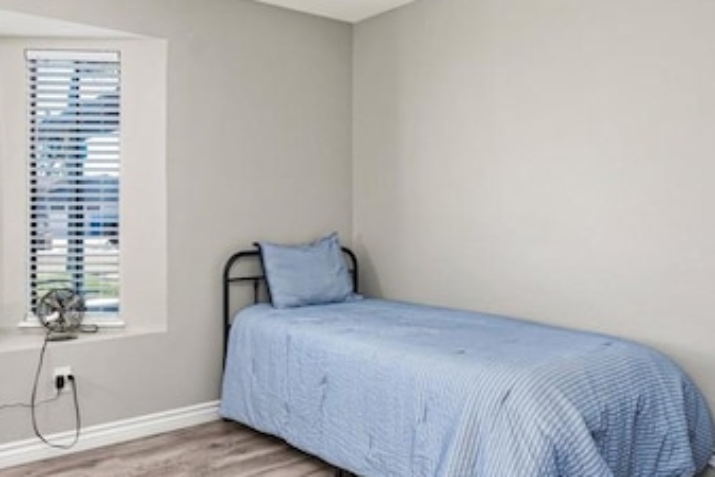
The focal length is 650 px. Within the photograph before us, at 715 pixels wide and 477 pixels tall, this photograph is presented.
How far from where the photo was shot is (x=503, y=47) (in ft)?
11.3

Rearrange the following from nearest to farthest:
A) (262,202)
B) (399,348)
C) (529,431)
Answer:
(529,431), (399,348), (262,202)

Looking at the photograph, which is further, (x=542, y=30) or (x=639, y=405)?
(x=542, y=30)

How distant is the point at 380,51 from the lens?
13.5 ft

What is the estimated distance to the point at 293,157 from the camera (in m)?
3.98

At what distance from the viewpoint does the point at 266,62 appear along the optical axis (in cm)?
381

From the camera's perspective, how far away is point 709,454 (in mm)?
2767

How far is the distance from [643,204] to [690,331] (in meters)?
0.55

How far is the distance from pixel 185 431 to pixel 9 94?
205 cm

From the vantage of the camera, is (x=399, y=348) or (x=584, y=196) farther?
(x=584, y=196)

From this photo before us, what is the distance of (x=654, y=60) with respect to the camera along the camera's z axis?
2.92 meters

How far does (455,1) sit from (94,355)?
2728 mm

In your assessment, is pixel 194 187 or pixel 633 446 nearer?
pixel 633 446

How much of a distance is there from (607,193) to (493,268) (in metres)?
0.72

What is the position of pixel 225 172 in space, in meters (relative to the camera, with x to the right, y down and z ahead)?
(-0.76, -0.38, 3.65)

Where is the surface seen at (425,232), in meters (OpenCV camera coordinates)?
(0.38, -0.04, 3.89)

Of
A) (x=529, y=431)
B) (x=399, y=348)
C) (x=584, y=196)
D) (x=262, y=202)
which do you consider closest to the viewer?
(x=529, y=431)

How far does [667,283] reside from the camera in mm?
2910

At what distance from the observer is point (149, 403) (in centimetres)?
340

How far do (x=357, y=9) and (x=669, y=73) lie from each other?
6.08 ft

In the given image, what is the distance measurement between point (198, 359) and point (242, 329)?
35 cm

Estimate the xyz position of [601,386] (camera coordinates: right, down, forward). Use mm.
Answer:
(832, 513, 2404)

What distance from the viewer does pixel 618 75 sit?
120 inches
